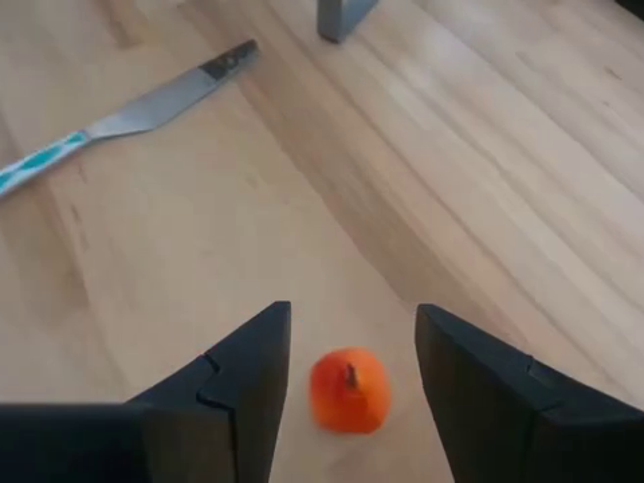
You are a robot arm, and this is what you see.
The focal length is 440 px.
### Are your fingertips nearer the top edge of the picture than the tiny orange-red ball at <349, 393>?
Yes.

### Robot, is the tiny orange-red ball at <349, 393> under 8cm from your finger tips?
Yes.

